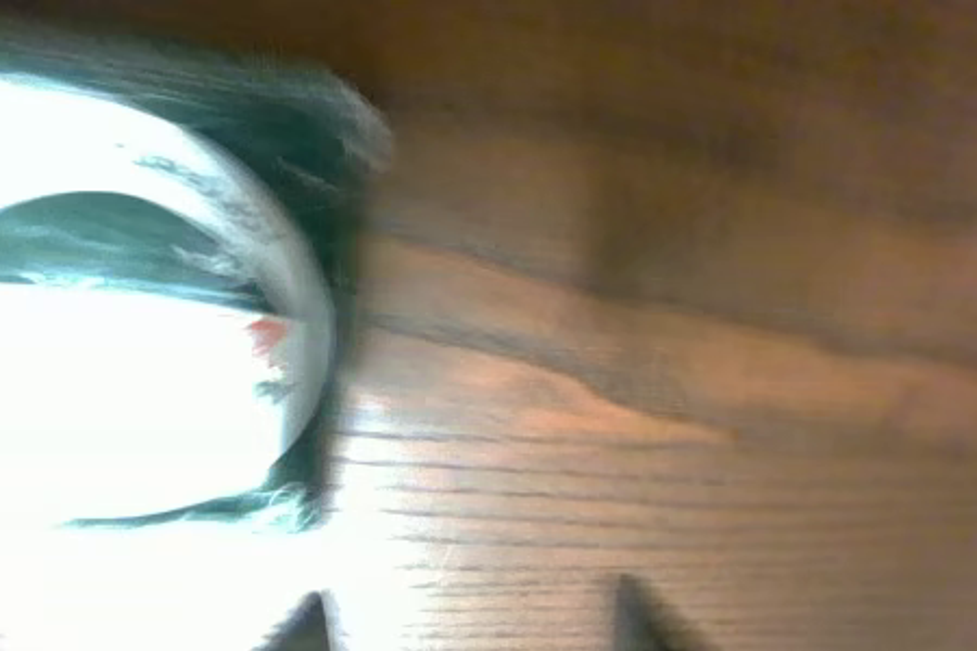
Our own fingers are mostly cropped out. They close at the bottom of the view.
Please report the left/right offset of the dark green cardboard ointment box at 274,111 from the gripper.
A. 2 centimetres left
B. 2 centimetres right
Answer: A
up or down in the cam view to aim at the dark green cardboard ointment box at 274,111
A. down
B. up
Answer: B
